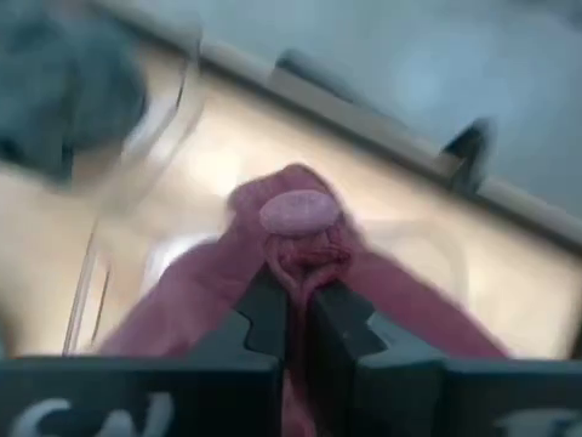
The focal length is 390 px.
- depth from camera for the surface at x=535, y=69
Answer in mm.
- Around 1430 millimetres.
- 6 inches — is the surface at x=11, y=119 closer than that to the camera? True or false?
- False.
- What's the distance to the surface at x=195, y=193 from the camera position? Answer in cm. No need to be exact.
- Around 38 centimetres.
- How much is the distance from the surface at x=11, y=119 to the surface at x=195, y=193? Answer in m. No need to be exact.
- Around 0.17 metres.
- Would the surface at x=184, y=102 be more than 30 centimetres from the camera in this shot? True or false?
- True.
